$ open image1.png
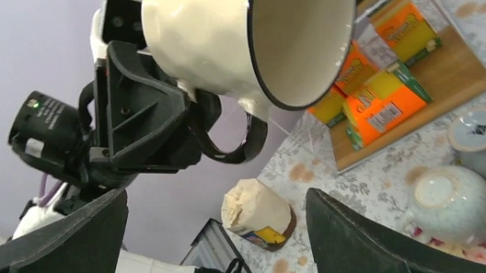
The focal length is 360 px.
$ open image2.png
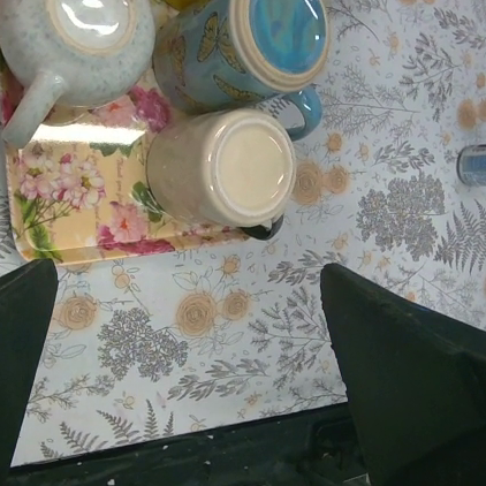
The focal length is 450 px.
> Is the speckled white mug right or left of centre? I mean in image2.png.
Left.
